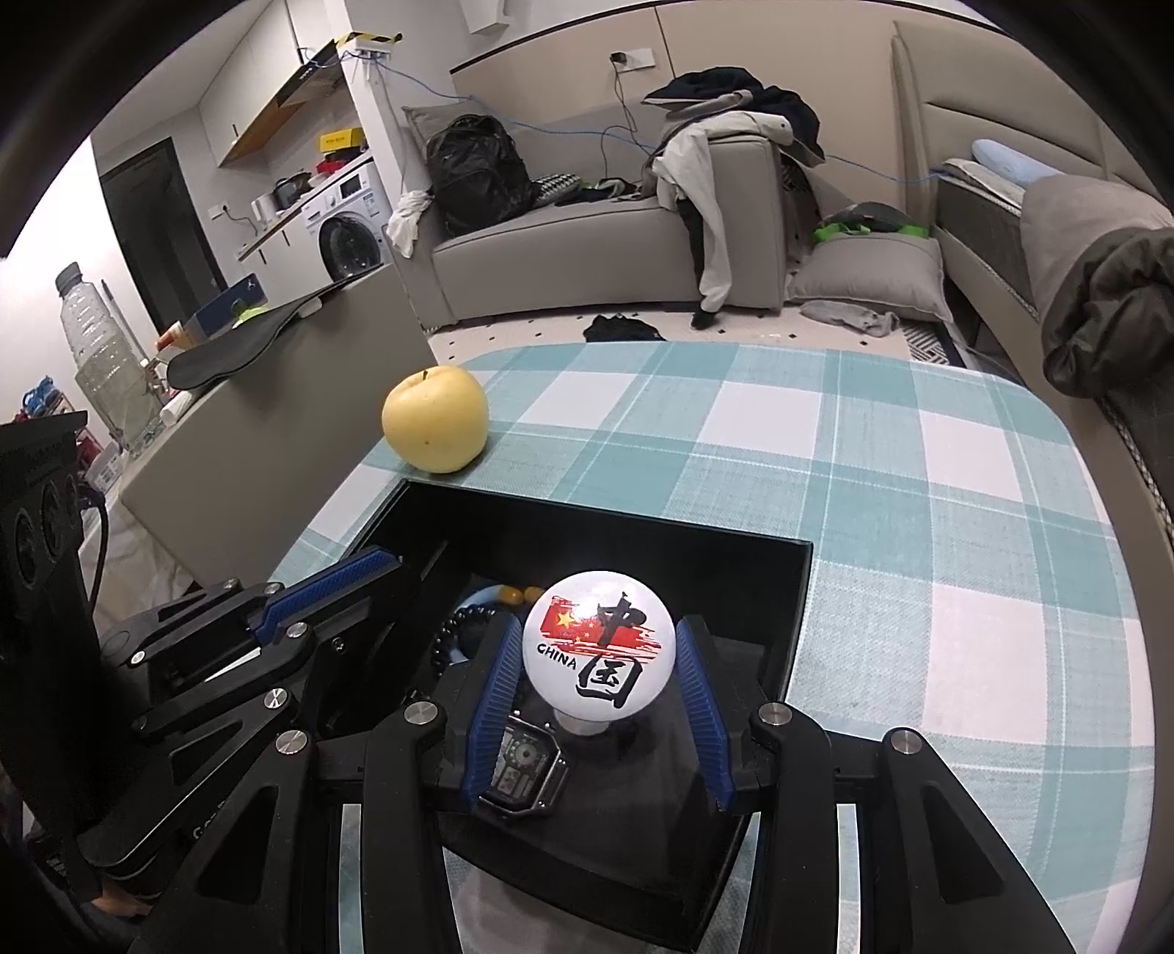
the round badge real width: 42 millimetres
the round badge camera depth: 118 millimetres
